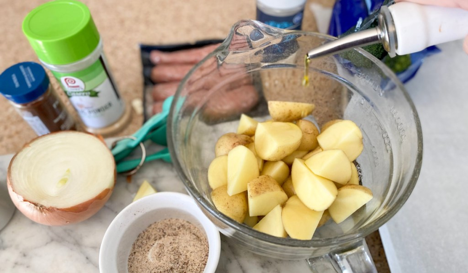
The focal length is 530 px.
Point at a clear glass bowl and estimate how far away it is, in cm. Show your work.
Pixel: (332, 95)
Opposite edges: (180, 84), (418, 168)
Apparent size = sqrt((418 - 180)^2 + (168 - 84)^2) = 252 px
Physical size ≈ 21.3 cm
Depth = focal length * physical size / apparent size = 530 * 21.3 / 252 = 44.8 cm
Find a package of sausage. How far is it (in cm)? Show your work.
Pixel: (169, 70)
Opposite edges: (143, 107), (207, 40)
Apparent size = sqrt((207 - 143)^2 + (107 - 40)^2) = 93 px
Physical size ≈ 11.2 cm
Depth = focal length * physical size / apparent size = 530 * 11.2 / 93 = 63.8 cm
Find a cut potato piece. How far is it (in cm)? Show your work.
Pixel: (312, 187)
Opposite edges: (292, 163), (329, 206)
Apparent size = sqrt((329 - 292)^2 + (206 - 163)^2) = 57 px
Physical size ≈ 4.1 cm
Depth = focal length * physical size / apparent size = 530 * 4.1 / 57 = 38.1 cm
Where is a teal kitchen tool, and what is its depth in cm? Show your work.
Pixel: (139, 138)
Opposite edges: (117, 172), (172, 96)
Apparent size = sqrt((172 - 117)^2 + (172 - 96)^2) = 94 px
Physical size ≈ 8.7 cm
Depth = focal length * physical size / apparent size = 530 * 8.7 / 94 = 49.1 cm
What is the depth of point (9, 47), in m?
0.691
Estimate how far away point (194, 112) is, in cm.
48.0
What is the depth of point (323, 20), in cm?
69.0
